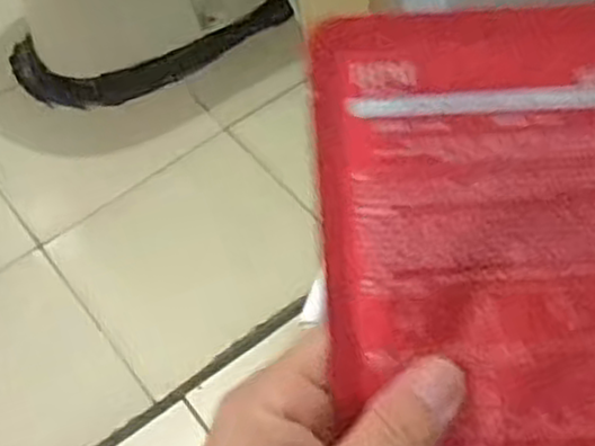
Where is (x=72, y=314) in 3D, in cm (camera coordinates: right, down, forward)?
(-28.1, 11.6, 106.6)

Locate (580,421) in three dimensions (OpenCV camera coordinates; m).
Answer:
(0.086, 0.060, 0.241)

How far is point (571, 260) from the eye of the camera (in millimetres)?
233

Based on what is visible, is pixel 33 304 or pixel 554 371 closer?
pixel 554 371

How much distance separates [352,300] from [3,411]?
86.8 cm

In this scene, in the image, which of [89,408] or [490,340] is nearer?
[490,340]

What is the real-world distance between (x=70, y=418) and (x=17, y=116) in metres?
0.520

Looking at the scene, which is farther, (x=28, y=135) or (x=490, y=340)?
(x=28, y=135)

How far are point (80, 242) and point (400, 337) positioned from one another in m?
0.954

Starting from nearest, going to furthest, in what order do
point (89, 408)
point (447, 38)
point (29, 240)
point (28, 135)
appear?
point (447, 38), point (89, 408), point (29, 240), point (28, 135)

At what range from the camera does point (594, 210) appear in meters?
0.230

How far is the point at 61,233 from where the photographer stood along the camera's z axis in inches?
45.29

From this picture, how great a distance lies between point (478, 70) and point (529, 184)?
1.39 inches

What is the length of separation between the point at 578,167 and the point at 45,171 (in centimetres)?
109.0

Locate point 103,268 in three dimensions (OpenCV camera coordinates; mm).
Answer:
(-254, 61, 1113)

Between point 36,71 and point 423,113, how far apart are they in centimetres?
121.3

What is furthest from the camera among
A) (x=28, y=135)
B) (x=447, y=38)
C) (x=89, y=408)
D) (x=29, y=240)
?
(x=28, y=135)

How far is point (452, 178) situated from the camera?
228mm

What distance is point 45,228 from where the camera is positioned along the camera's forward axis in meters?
1.156

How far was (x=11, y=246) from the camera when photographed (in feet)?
3.749

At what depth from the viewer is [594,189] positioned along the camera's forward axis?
0.747 ft

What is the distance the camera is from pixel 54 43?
123.9cm

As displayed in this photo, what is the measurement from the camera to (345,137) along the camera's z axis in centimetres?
23.0
